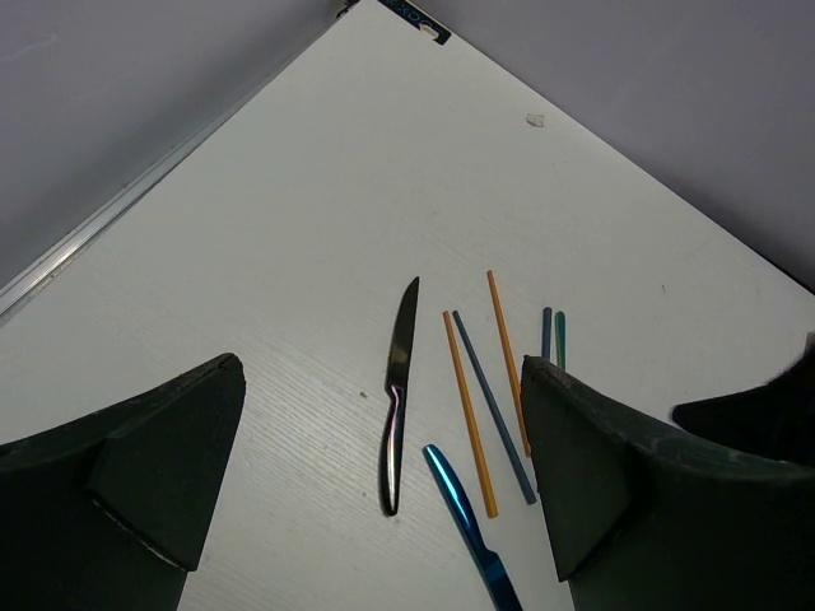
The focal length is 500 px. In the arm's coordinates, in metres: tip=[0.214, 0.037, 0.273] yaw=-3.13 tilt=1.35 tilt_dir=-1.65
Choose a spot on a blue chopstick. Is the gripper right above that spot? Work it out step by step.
Blue chopstick: at (511, 452)
Spot straight below the gripper: (262, 476)
Gap right in the image ~ 0.212 m
Gap up in the image ~ 0.030 m
Image right, in the arm's axes = (cos(yaw), sin(yaw)) = (cos(-3.13), sin(-3.13)) = (-1.000, -0.012)
Image up, in the arm's axes = (-sin(yaw), cos(yaw)) = (0.012, -1.000)
Move = gap right * image right + gap up * image up = 0.212 * (-1.000, -0.012) + 0.030 * (0.012, -1.000) = (-0.212, -0.033) m
Target = tip + move = (0.214, 0.037) + (-0.212, -0.033) = (0.002, 0.004) m
Distance to move = sqrt((-0.212)**2 + (-0.033)**2) = 0.215 m
Lined up (within 0.02 m)? 0.215 >= 0.02, so no
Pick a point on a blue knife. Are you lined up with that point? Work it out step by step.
Blue knife: at (488, 560)
Spot straight below the gripper: (262, 476)
Gap right in the image ~ 0.185 m
Gap up in the image ~ -0.058 m
Image right, in the arm's axes = (cos(yaw), sin(yaw)) = (cos(-3.13), sin(-3.13)) = (-1.000, -0.012)
Image up, in the arm's axes = (-sin(yaw), cos(yaw)) = (0.012, -1.000)
Move = gap right * image right + gap up * image up = 0.185 * (-1.000, -0.012) + (-0.058) * (0.012, -1.000) = (-0.186, 0.056) m
Target = tip + move = (0.214, 0.037) + (-0.186, 0.056) = (0.028, 0.093) m
Distance to move = sqrt((-0.186)**2 + 0.056**2) = 0.194 m
Lined up (within 0.02 m)? 0.194 >= 0.02, so no
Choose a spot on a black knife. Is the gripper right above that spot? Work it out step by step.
Black knife: at (405, 318)
Spot straight below the gripper: (262, 476)
Gap right in the image ~ 0.112 m
Gap up in the image ~ 0.145 m
Image right, in the arm's axes = (cos(yaw), sin(yaw)) = (cos(-3.13), sin(-3.13)) = (-1.000, -0.012)
Image up, in the arm's axes = (-sin(yaw), cos(yaw)) = (0.012, -1.000)
Move = gap right * image right + gap up * image up = 0.112 * (-1.000, -0.012) + 0.145 * (0.012, -1.000) = (-0.110, -0.146) m
Target = tip + move = (0.214, 0.037) + (-0.110, -0.146) = (0.104, -0.109) m
Distance to move = sqrt((-0.110)**2 + (-0.146)**2) = 0.183 m
Lined up (within 0.02 m)? 0.183 >= 0.02, so no
